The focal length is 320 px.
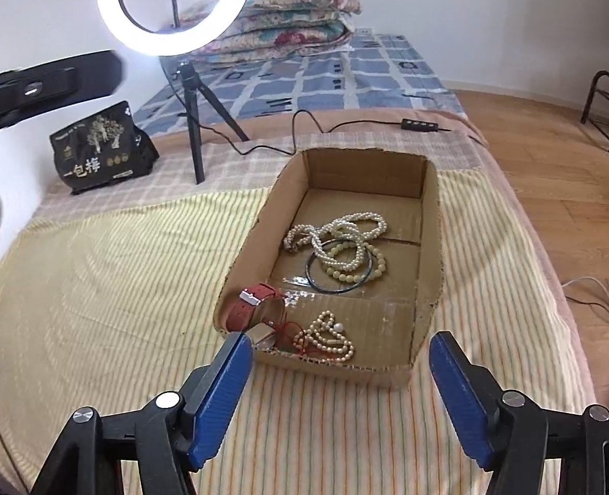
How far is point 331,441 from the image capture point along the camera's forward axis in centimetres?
22.0

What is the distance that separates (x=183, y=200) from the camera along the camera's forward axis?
0.457 meters

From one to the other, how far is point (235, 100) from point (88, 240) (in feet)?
1.755

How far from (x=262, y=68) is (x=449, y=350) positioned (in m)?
1.110

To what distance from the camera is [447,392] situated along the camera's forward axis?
86mm

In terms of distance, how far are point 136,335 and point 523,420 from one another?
0.359m

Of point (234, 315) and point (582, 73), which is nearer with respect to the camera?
point (234, 315)

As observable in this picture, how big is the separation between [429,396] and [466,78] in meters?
1.767

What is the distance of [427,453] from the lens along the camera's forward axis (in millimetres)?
198

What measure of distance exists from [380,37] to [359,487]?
1584mm

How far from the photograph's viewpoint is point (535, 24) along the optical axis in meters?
1.036

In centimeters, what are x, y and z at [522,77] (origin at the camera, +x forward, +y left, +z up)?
(129.4, -120.7, 99.5)

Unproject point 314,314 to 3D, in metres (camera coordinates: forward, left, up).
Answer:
(0.296, -0.009, -0.064)

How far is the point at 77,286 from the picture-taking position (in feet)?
1.242

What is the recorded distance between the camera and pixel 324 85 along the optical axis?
78.5 centimetres

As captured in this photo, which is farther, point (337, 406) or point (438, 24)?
point (438, 24)

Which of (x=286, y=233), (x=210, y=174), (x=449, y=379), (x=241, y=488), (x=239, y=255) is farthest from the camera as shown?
(x=210, y=174)

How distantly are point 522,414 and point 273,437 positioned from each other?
22.3 centimetres

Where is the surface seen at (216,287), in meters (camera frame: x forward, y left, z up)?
(0.342, 0.098, -0.044)

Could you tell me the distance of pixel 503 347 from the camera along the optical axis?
0.800 ft

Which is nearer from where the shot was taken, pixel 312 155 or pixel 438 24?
pixel 312 155

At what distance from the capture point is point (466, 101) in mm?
1347

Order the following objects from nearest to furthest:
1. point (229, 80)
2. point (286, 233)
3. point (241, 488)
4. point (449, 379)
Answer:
point (449, 379) → point (241, 488) → point (286, 233) → point (229, 80)
